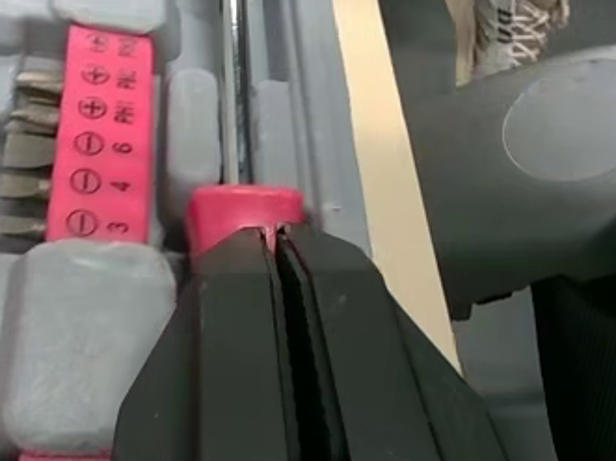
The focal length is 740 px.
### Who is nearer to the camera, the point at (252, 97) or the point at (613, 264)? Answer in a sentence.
When the point at (252, 97) and the point at (613, 264) are compared by distance to the camera, the closer is the point at (252, 97).

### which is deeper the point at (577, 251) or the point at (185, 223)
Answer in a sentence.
Looking at the point at (577, 251) and the point at (185, 223), the one further back is the point at (577, 251).

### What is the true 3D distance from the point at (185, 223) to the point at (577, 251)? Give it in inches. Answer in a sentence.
The estimated distance from the point at (577, 251) to the point at (185, 223) is 8.0 inches.

